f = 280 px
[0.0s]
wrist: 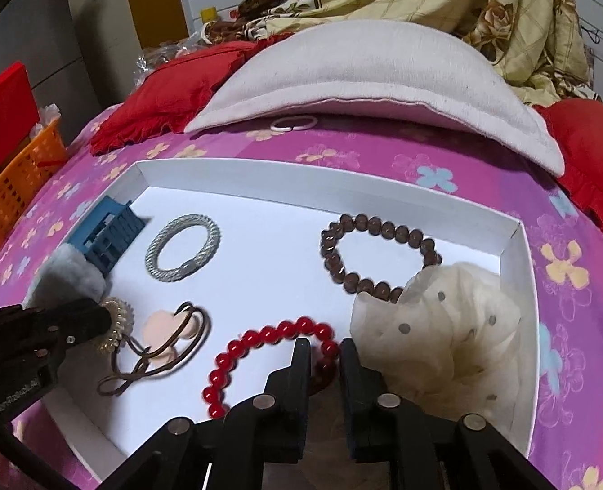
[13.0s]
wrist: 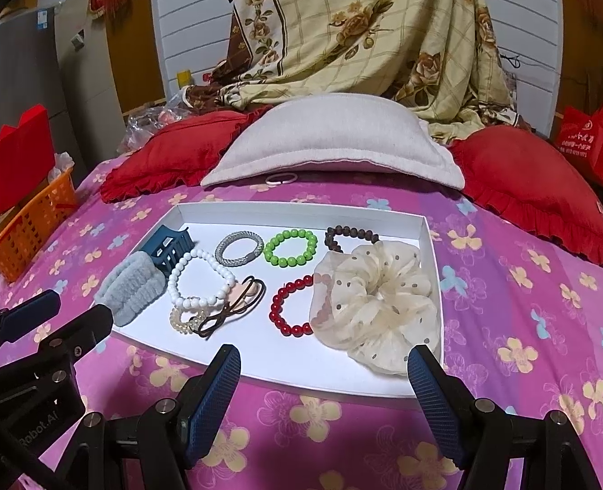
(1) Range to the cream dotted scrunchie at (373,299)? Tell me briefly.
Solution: Roughly 8.4 in from the viewpoint.
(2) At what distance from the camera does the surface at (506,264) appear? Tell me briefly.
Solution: Approximately 10.3 in.
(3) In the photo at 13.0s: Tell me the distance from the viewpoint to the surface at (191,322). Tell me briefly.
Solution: The camera is 9.5 in from the surface at (191,322).
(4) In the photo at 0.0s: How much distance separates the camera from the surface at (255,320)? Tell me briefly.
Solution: Somewhere near 5.7 in.
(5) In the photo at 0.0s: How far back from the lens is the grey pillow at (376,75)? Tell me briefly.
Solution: Looks like 8.8 in.
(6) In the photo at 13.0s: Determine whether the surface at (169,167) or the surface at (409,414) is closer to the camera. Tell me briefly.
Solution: It's the surface at (409,414).
